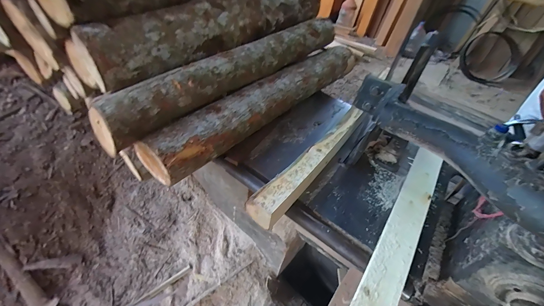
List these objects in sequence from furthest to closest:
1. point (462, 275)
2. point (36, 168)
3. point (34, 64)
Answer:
point (34, 64), point (36, 168), point (462, 275)

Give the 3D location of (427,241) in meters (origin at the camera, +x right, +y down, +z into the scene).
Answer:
(0.471, 0.267, 0.749)

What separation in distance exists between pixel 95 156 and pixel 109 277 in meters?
0.637

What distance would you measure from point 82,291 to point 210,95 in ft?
3.603

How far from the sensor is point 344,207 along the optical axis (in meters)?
0.821

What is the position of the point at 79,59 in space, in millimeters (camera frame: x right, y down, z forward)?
(-690, -336, 889)

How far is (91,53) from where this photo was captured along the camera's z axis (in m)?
0.695

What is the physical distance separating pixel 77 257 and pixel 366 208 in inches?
52.65

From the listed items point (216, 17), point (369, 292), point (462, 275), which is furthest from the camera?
point (216, 17)

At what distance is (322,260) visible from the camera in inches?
65.06

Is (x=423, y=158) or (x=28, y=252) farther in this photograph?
(x=28, y=252)

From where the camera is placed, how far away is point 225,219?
139.6 cm

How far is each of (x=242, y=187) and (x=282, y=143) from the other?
29.5 cm

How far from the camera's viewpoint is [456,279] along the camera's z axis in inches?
28.70

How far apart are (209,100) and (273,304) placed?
1076 mm

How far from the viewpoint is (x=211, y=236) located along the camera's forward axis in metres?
1.362

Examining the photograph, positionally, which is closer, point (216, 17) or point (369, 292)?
point (369, 292)

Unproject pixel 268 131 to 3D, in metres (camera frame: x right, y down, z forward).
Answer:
(-0.015, -0.089, 1.024)

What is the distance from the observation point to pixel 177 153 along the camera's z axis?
70.8 centimetres

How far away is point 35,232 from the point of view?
1.143 metres

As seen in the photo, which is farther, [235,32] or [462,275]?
[235,32]

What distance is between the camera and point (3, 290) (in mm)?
1061

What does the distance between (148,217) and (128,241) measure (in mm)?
138
